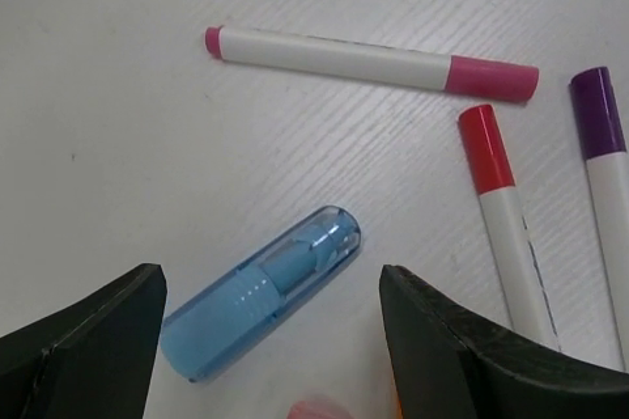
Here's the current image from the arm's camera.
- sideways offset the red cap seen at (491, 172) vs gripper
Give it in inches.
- 3.0 inches right.
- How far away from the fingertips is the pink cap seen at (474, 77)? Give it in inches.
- 4.0 inches.
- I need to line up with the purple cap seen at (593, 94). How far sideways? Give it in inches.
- 4.3 inches right.
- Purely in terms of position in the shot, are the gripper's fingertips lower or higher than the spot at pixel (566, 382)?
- Higher.
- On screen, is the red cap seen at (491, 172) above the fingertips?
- Yes.
